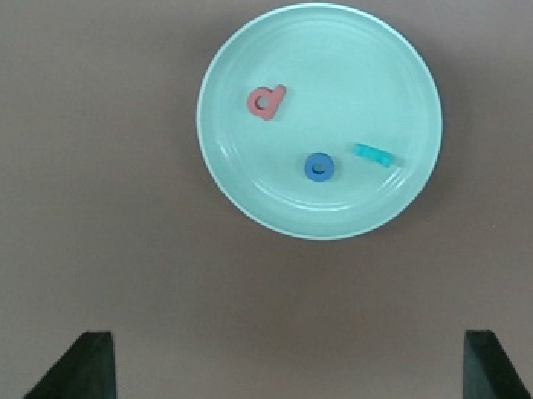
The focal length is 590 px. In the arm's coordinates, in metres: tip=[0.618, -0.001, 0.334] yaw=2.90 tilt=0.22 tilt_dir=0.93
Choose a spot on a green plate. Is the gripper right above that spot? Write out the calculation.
Green plate: pixel (339, 61)
Where the gripper would land: (351, 76)
Gap right in the picture ~ -0.009 m
Gap up in the picture ~ 0.012 m
Picture right, in the arm's axes = (cos(yaw), sin(yaw)) = (cos(2.90), sin(2.90)) = (-0.971, 0.239)
Picture up, in the arm's axes = (-sin(yaw), cos(yaw)) = (-0.239, -0.971)
Move = gap right * picture right + gap up * picture up = -0.009 * (-0.971, 0.239) + 0.012 * (-0.239, -0.971) = (0.006, -0.014) m
Goal = tip + move = (0.618, -0.001) + (0.006, -0.014) = (0.624, -0.015) m
Length of the move = sqrt(0.006**2 + (-0.014)**2) = 0.015 m
Lined up (within 0.02 m)? 0.015 < 0.02, so yes
